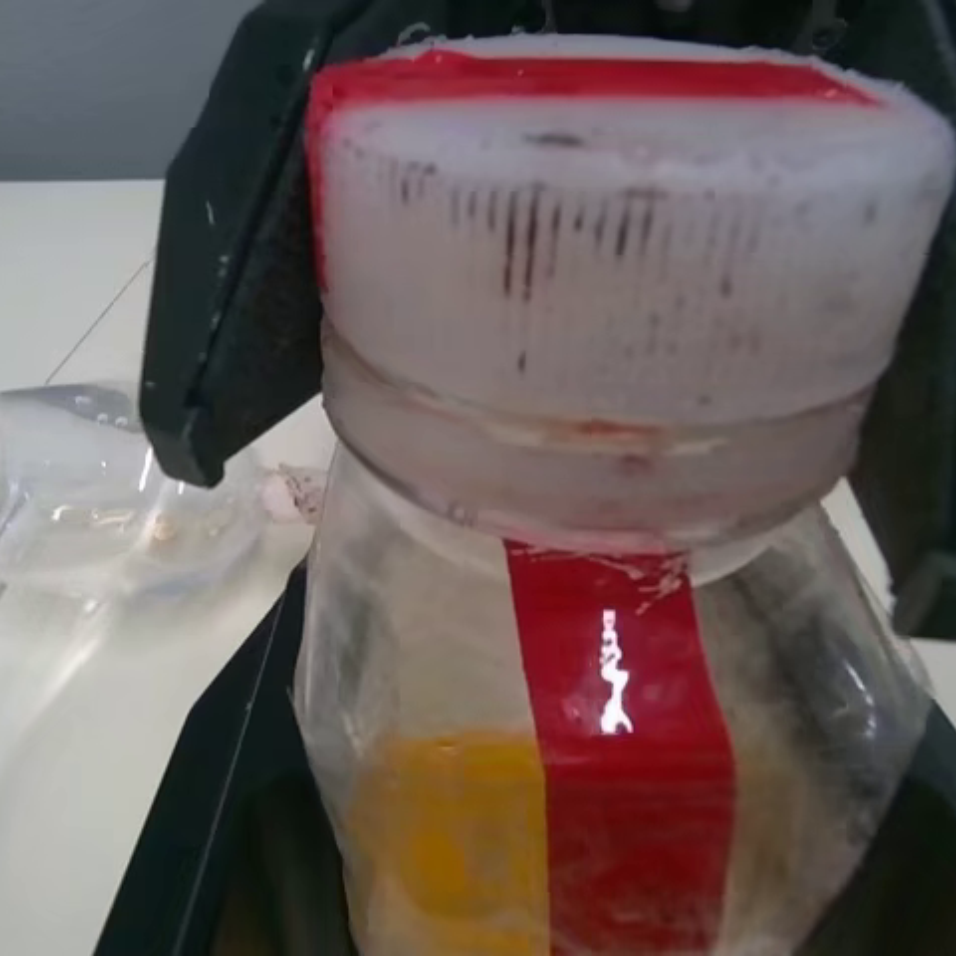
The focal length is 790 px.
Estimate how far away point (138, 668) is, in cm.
23.1
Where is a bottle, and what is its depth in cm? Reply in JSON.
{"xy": [670, 785], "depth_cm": 5.3}
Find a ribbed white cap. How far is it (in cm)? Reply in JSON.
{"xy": [528, 319], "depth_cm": 4.9}
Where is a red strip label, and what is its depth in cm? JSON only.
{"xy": [630, 725], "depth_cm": 5.3}
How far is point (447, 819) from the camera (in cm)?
5.4
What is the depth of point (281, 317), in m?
0.061
